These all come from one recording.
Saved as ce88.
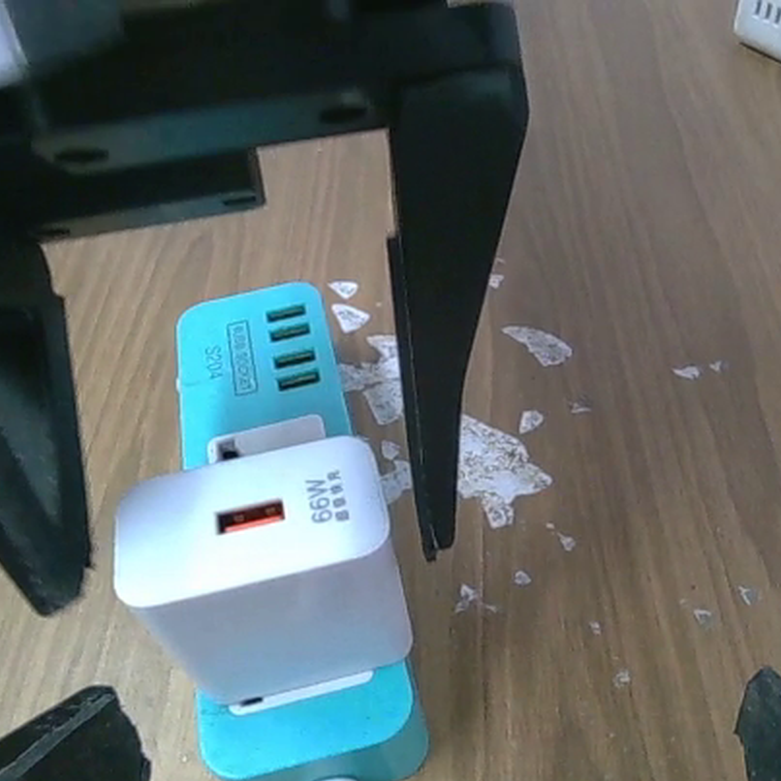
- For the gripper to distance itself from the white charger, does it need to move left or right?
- Right
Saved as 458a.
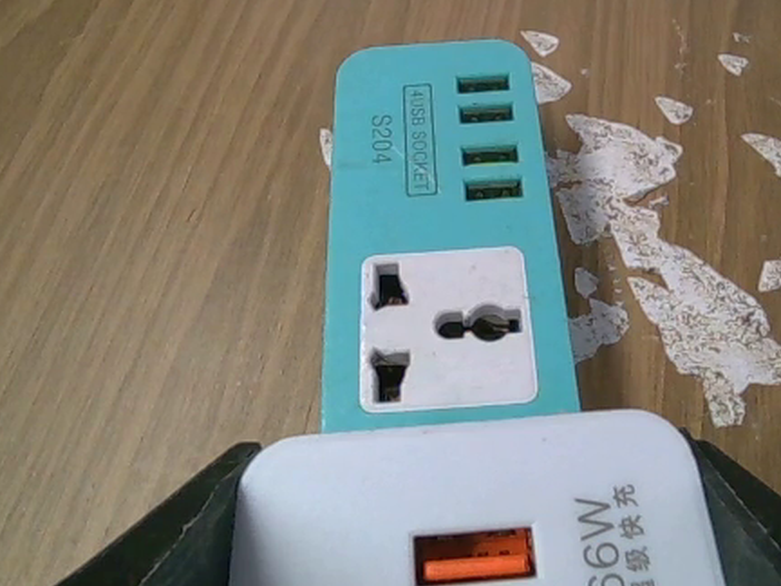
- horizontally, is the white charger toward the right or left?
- Right
